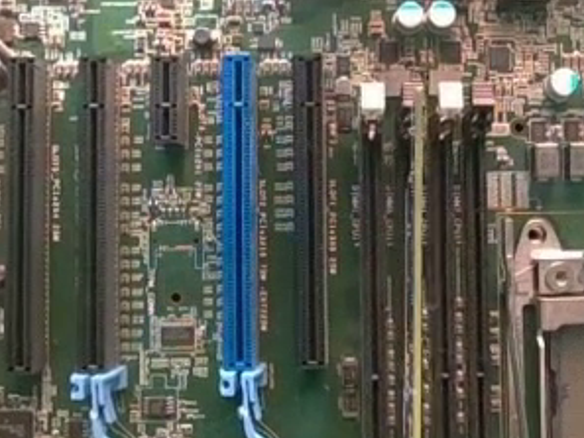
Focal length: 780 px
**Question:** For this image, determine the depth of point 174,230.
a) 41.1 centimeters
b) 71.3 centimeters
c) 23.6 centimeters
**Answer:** c) 23.6 centimeters

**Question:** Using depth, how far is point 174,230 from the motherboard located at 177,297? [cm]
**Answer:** 2.0 centimeters.

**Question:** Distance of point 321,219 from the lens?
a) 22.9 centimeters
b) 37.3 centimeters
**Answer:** a) 22.9 centimeters

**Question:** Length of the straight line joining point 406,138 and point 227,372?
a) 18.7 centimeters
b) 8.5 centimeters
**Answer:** b) 8.5 centimeters

